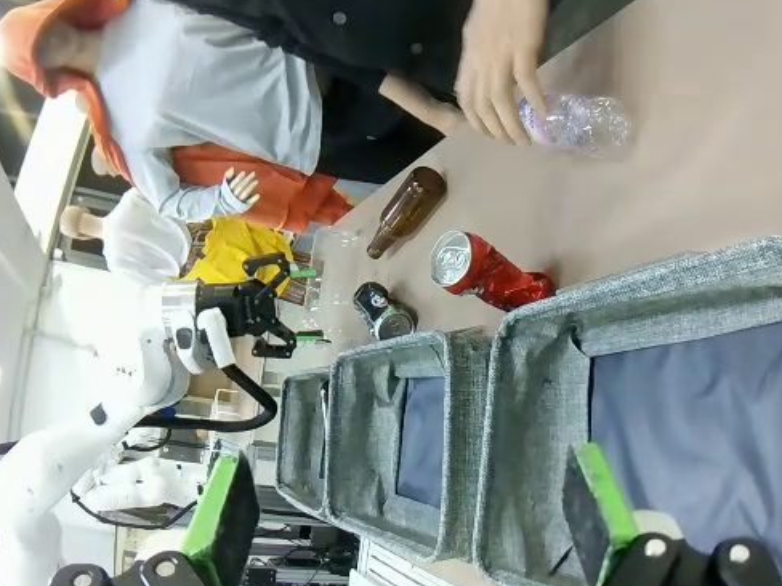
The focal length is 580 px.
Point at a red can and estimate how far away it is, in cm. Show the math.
Position in the image: (468, 266)
Edge pixels: (479, 297), (501, 254)
Size in pixels = √((501 - 479)² + (297 - 254)²) = 48 px
Real size ≈ 4.3 cm
Depth = focal length · real size / size in pixels = 580 · 4.3 / 48 = 52.0 cm
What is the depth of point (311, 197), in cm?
149.7
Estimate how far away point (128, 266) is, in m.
2.408
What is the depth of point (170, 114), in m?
1.133
